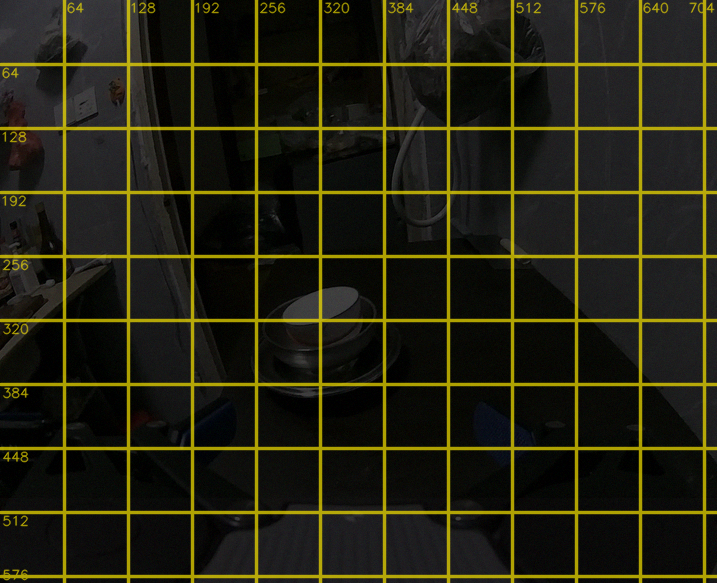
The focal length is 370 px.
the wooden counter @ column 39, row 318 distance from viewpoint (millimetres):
664
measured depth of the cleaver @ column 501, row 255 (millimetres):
661
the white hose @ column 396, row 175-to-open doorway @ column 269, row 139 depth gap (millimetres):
1056
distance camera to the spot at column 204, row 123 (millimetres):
1803
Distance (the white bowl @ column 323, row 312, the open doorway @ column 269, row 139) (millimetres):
1791
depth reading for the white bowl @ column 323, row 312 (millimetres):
381
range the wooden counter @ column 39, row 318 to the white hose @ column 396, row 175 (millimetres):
937
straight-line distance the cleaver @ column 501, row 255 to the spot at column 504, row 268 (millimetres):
55
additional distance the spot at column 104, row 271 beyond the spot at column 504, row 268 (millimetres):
332
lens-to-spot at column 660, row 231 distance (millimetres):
297
